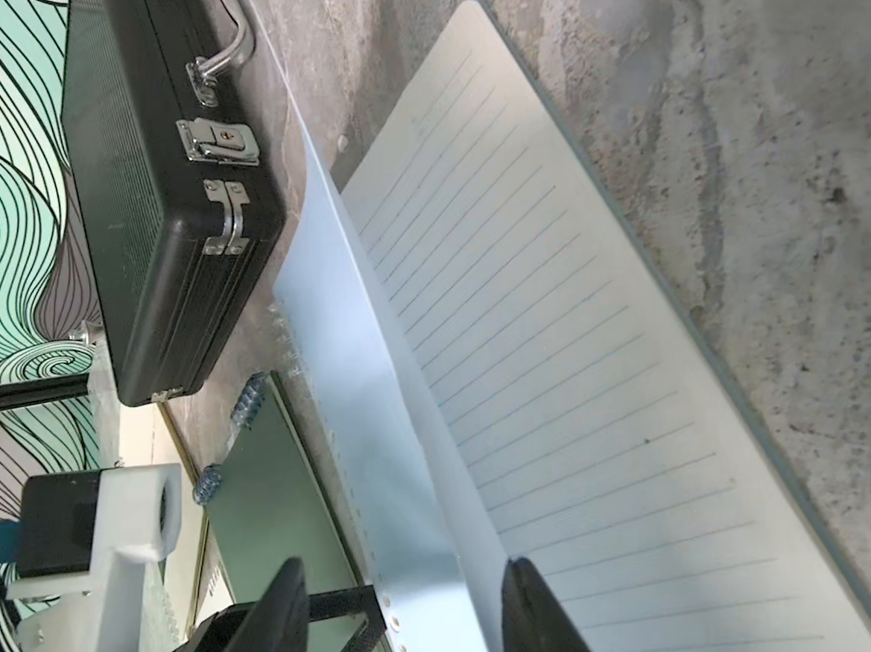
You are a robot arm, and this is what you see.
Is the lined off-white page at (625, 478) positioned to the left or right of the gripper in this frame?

It's right for the lined off-white page.

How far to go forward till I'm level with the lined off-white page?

I'd say 2 inches.

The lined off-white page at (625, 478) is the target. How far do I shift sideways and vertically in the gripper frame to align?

It's 3 inches to the right and 1 inch down in the gripper's frame.

